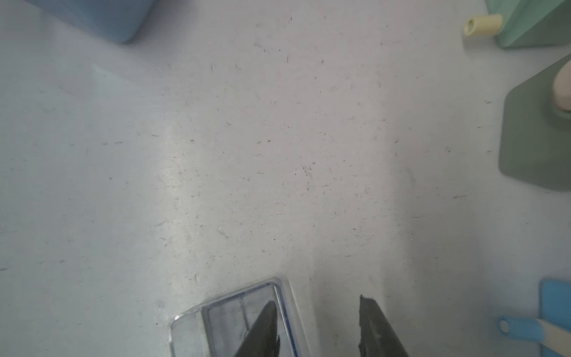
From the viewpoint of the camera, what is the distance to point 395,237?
14.9 centimetres

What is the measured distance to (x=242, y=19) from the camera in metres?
0.16

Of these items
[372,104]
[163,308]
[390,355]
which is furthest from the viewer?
[372,104]

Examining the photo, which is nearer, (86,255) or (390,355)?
(390,355)

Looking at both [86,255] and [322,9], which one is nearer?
[86,255]

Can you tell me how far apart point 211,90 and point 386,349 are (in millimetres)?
150

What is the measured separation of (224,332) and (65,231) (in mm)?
100

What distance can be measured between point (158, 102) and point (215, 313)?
12.0 cm

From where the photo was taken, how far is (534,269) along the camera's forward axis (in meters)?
0.15

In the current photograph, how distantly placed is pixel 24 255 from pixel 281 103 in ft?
0.53

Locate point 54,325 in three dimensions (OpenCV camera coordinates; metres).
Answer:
(-0.118, 0.070, 0.131)

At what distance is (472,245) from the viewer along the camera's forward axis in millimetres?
151

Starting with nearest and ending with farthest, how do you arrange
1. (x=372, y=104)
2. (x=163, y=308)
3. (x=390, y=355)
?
(x=390, y=355) → (x=163, y=308) → (x=372, y=104)

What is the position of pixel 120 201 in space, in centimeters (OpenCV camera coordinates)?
(-9.3, 1.2, 14.2)

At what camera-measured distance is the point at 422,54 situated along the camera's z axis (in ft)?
0.55

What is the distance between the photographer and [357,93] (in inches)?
6.30

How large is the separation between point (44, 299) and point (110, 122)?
93 mm

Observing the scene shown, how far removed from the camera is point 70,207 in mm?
140

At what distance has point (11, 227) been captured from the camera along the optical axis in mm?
137

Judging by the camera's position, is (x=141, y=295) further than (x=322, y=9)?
No

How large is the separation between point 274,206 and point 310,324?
6.5cm

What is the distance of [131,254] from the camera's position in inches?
5.43

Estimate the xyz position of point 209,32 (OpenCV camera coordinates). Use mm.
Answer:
(-50, -90, 159)
